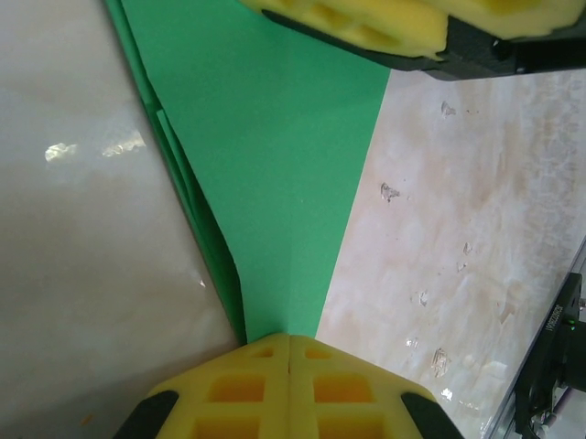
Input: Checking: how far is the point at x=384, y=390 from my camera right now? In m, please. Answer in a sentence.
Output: Looking through the camera, the point at x=384, y=390 is about 0.064 meters away.
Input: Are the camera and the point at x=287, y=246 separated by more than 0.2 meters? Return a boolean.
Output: False
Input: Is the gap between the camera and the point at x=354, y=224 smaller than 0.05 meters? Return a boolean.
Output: False
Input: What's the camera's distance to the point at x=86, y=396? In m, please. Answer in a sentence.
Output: Along the camera's viewing axis, the point at x=86, y=396 is 0.065 meters out.
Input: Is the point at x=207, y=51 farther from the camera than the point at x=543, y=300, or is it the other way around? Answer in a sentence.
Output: For the point at x=207, y=51 versus the point at x=543, y=300, the deeper object is the point at x=543, y=300.
